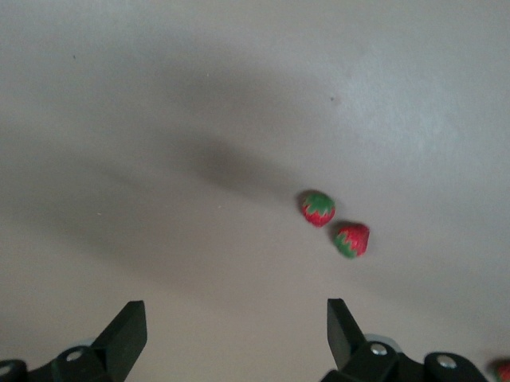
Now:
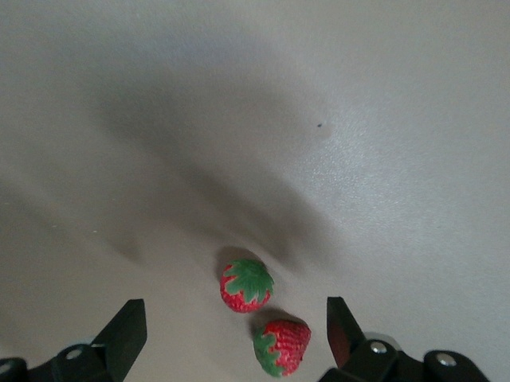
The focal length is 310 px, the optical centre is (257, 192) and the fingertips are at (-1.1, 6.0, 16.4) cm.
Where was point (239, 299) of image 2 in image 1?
[316, 215]
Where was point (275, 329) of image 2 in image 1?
[344, 229]
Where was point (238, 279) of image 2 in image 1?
[313, 204]
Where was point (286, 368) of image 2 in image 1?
[358, 250]
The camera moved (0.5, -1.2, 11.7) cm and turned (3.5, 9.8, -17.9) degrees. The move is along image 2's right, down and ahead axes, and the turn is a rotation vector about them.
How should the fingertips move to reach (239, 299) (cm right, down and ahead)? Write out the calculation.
Match in image 1: (316, 215)
Lens distortion: small
Corrected for the turn = (316, 215) rotated by (-3.5, -9.8, 17.9) degrees = (251, 242)
Shift in y = 242 - 299 = -57 px
Pixels from centre = 242 - 192 = 50 px
Depth = (focal length * move down - pixels from centre * move ahead) / shift = (310 * (-1.2) - 50 * 11.7) / (-57) = (-372 - 585) / (-57) = -957 / (-57) = 16.8 cm
Right of the camera = (x - centre x) * depth / focal length = (239 - 257) * 16.8 / 310 = -1.0 cm
Down from the camera = (y - centre y) * depth / focal length = (299 - 192) * 16.8 / 310 = 5.8 cm
Offset = (right, down, depth) - fingertips = (-1.0, 5.8, 16.8) - (-1.1, 6.0, 16.4) = (0.1, -0.2, 0.4) cm
Between the fingers? yes
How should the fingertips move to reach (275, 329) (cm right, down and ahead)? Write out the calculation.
Match in image 1: (344, 229)
Lens distortion: small
Corrected for the turn = (344, 229) rotated by (-3.5, -9.8, 17.9) degrees = (272, 263)
Shift in y = 263 - 329 = -66 px
Pixels from centre = 263 - 192 = 71 px
Depth = (focal length * move down - pixels from centre * move ahead) / shift = (310 * (-1.2) - 71 * 11.7) / (-66) = (-372 - 830.7) / (-66) = -1202.7 / (-66) = 18.2 cm
Right of the camera ≈ 1.1 cm
Down from the camera ≈ 8.2 cm
Offset = (right, down, depth) - fingertips = (1.1, 8.2, 18.2) - (-1.1, 6.0, 16.4) = (2.2, 2.2, 1.8) cm
Between the fingers? no
